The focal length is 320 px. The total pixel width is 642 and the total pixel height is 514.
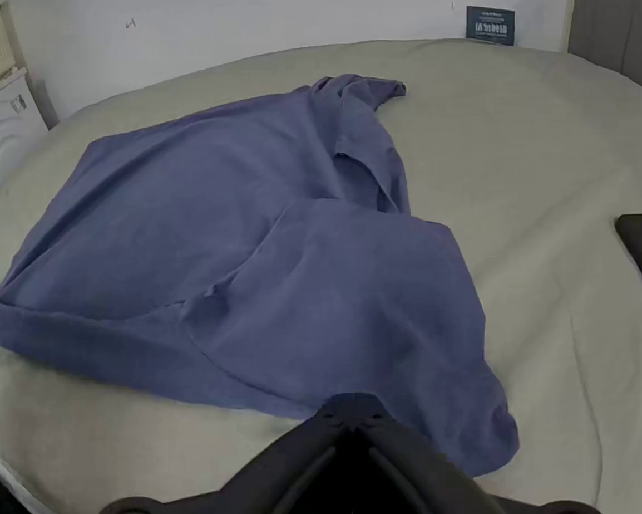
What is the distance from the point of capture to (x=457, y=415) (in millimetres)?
144

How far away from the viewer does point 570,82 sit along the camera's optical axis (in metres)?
0.44

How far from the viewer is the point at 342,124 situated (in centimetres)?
34.5

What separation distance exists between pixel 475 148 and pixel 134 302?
378 mm

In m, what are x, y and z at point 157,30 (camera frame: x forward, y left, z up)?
(0.875, 0.629, 0.819)

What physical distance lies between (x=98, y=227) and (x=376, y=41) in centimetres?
90.2

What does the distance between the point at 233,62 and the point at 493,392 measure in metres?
1.12

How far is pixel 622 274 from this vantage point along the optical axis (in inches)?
7.11

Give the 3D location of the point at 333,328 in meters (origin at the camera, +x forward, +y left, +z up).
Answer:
(0.187, -0.007, -0.043)

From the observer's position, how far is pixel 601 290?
0.18 metres

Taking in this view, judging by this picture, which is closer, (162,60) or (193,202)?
(193,202)

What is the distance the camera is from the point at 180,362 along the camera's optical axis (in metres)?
0.19

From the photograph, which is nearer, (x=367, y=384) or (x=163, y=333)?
(x=367, y=384)

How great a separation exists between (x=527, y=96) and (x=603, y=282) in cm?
38.0

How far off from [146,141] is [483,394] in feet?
1.81

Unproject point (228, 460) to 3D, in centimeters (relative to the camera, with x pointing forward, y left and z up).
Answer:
(15.7, 5.7, -11.8)

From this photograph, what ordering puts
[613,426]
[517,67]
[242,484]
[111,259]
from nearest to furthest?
[242,484]
[613,426]
[111,259]
[517,67]

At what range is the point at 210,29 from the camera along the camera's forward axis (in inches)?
34.71

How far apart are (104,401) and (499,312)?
29.6cm

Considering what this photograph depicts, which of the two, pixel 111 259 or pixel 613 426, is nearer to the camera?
pixel 613 426

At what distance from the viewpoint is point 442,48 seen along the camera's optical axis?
0.67 meters

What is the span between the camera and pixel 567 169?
269 mm

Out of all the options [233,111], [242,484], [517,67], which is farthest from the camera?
[517,67]
